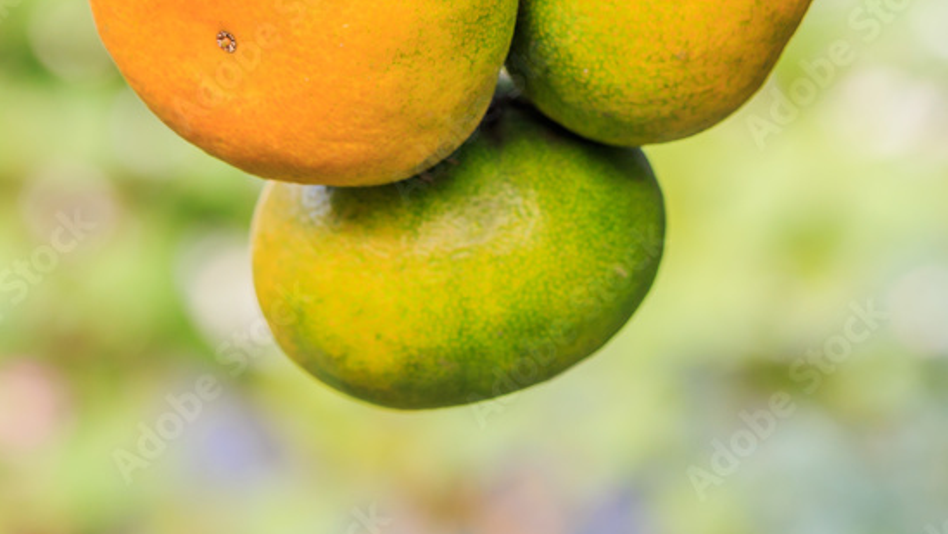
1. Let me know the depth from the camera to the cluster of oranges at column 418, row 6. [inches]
11.4 inches.
